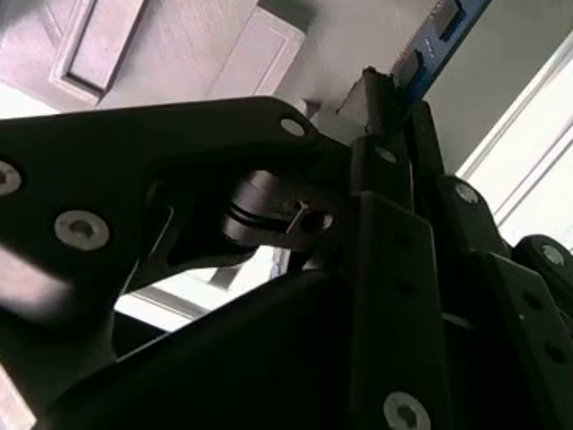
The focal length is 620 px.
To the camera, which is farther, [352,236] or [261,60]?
[261,60]

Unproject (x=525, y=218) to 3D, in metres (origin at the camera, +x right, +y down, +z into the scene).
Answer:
(0.093, 0.001, 0.234)

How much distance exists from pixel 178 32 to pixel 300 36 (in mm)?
42

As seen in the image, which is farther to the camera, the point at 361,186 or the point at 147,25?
the point at 147,25

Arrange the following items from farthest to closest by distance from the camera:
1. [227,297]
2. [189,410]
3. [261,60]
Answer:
[227,297], [261,60], [189,410]

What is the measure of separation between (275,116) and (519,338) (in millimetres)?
57

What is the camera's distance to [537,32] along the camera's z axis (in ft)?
0.612

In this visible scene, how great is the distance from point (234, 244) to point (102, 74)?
0.371ft

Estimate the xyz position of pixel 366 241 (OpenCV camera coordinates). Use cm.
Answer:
(1.2, 0.4, 9.0)

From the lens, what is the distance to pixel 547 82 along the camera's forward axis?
0.201 m

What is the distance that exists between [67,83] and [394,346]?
0.534 feet

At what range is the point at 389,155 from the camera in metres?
0.120

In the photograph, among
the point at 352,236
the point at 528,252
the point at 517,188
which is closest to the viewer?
the point at 352,236

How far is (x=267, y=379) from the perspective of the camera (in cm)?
7.2

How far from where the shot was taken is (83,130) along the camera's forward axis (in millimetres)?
90

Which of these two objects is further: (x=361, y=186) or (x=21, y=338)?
(x=361, y=186)

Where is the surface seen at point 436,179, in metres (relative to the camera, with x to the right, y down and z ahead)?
(0.031, -0.007, 0.124)

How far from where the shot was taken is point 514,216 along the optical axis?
234 mm

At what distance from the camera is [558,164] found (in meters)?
0.220

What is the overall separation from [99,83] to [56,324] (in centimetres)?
14.7

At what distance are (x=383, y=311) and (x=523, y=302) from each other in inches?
0.99

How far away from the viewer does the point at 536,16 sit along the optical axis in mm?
184

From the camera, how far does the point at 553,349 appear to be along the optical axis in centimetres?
8.3
